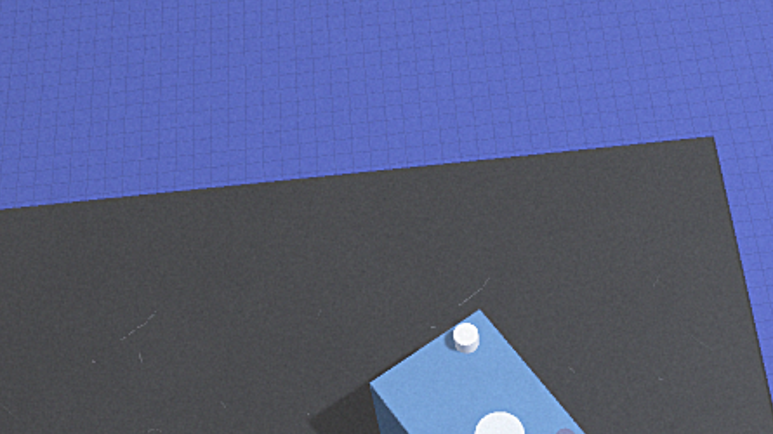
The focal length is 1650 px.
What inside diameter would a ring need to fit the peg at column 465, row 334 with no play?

1.3 centimeters

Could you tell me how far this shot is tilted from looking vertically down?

32°

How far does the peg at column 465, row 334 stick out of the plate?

0.9 centimeters

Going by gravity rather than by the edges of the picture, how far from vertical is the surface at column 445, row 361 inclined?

90°

